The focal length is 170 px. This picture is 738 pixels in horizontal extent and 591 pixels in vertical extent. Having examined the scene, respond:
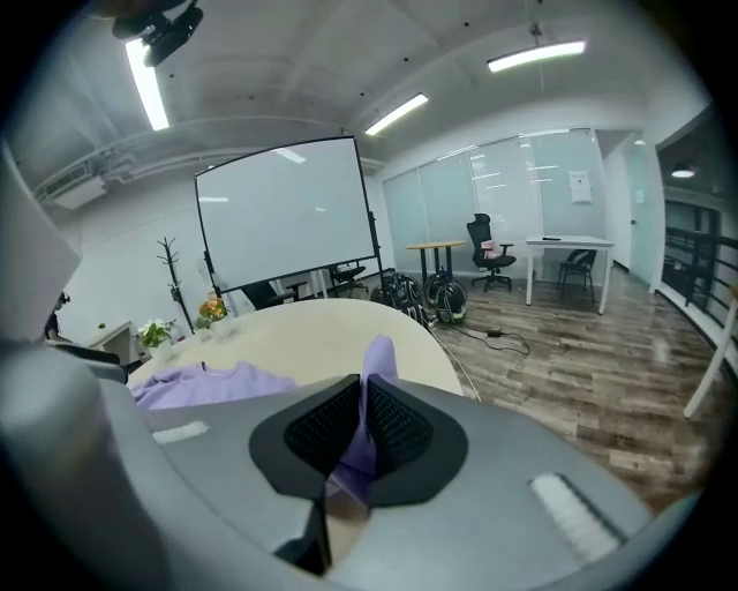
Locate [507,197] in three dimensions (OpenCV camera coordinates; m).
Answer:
(2.332, -1.508, 2.189)

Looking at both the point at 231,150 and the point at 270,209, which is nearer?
the point at 270,209

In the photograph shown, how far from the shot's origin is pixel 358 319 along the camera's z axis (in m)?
0.498

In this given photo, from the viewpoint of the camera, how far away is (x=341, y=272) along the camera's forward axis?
10.197 ft

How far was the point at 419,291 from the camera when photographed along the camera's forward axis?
219.8 centimetres

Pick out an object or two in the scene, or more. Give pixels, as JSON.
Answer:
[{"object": "purple cuff", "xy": [377, 360]}]

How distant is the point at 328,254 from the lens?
117.6 cm

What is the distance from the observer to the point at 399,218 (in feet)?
13.118

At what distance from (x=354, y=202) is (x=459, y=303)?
4.568ft

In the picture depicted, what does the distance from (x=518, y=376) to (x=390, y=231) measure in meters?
4.122

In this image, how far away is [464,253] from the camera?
309.5 centimetres

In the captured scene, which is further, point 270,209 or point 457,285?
point 457,285

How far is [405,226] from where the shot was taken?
3.948 m

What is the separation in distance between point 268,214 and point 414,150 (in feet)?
11.926

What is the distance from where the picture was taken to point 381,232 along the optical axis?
14.215ft

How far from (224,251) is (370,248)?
1037 mm

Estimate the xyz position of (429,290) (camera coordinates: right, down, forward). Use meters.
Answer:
(0.801, 0.004, 2.109)

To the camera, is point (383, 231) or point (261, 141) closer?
point (261, 141)
